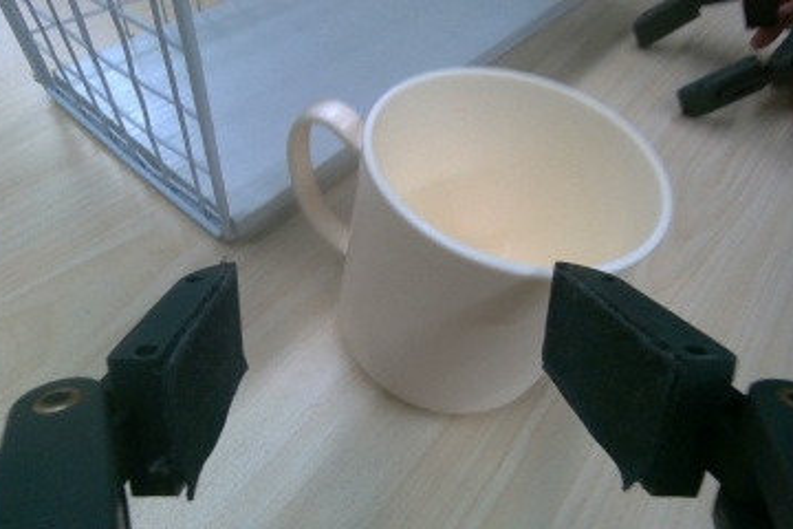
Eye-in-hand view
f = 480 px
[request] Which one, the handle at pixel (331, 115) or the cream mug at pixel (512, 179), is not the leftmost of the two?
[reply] the cream mug
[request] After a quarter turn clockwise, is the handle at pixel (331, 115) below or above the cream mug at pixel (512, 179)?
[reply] above
